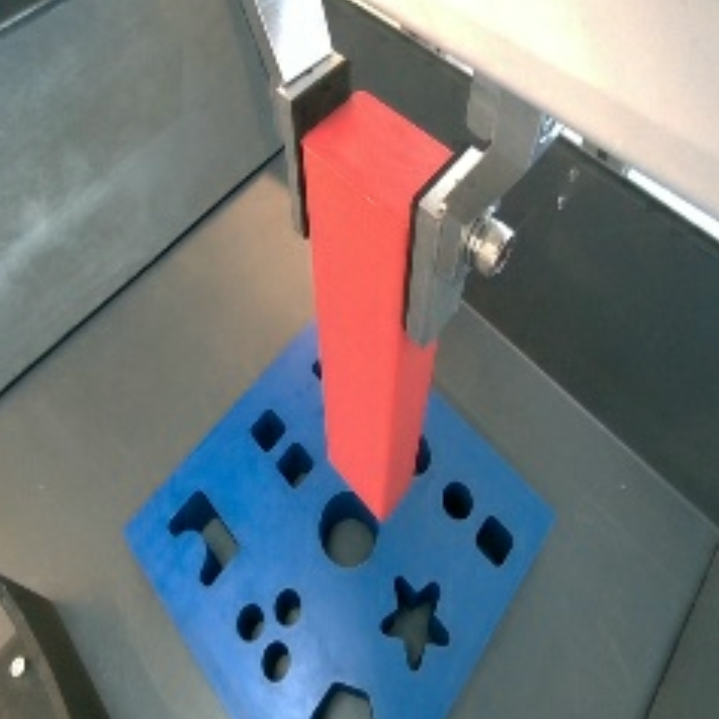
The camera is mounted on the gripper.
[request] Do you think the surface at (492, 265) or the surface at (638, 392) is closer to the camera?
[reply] The surface at (492, 265), by the look of it.
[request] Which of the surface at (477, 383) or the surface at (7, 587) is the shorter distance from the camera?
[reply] The surface at (7, 587), it seems.
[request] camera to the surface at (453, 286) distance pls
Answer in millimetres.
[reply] Estimated at 126mm.
